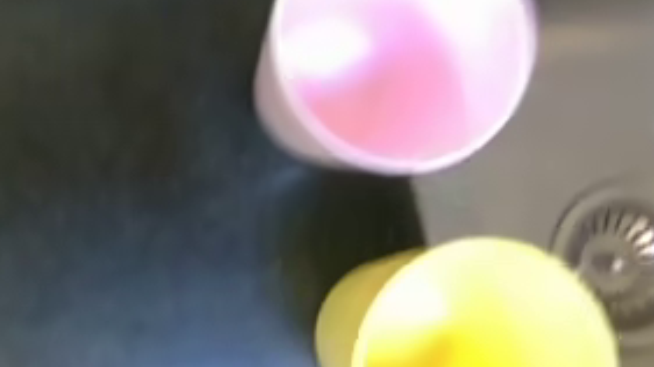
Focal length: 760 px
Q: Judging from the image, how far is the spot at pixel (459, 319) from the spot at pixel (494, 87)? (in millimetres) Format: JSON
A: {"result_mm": 95}
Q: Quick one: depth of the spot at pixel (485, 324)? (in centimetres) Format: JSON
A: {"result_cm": 29.4}
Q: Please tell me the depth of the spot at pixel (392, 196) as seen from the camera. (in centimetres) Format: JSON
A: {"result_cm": 32.0}
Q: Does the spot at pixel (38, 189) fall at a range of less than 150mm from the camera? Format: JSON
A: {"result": false}
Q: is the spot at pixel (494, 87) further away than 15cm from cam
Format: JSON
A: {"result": true}
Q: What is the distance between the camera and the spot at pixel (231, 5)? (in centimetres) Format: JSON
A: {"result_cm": 30.6}
